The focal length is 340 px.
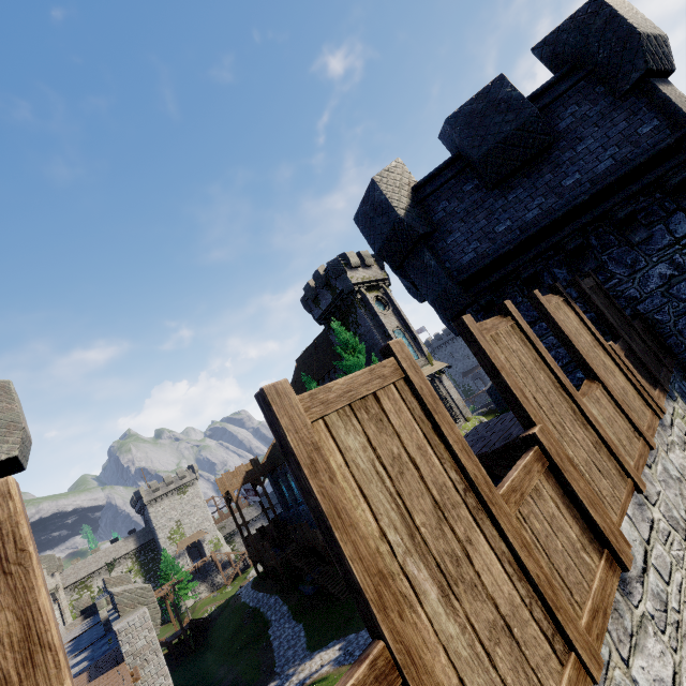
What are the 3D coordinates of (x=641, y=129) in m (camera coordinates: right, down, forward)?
(5.71, -4.09, 6.57)

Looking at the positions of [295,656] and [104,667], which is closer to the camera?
[104,667]

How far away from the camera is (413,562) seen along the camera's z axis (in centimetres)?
172

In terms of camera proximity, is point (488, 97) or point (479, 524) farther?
point (488, 97)

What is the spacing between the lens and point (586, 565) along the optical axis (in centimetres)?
237

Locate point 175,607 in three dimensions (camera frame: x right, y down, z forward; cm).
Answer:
(-2017, 3178, 4125)

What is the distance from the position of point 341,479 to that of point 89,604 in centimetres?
4988

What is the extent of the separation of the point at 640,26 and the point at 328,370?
3422cm

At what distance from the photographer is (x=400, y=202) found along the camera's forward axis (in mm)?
7824

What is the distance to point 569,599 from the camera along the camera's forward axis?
2133 millimetres

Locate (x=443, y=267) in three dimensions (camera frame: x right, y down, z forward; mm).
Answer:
(2251, -1697, 7703)

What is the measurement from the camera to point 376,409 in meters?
2.09

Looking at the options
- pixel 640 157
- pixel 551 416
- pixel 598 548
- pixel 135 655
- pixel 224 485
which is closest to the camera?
pixel 598 548

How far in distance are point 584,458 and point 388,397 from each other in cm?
217

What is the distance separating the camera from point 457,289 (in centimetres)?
755

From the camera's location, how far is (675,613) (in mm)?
2641

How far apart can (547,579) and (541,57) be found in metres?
9.89

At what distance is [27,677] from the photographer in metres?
0.92

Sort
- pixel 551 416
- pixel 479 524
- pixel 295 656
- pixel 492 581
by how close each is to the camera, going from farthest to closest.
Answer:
pixel 295 656
pixel 551 416
pixel 479 524
pixel 492 581

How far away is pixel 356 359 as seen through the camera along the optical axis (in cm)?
2677

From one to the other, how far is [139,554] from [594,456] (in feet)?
268

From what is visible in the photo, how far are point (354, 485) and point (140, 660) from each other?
15.3 m

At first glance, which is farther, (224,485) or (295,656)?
(224,485)
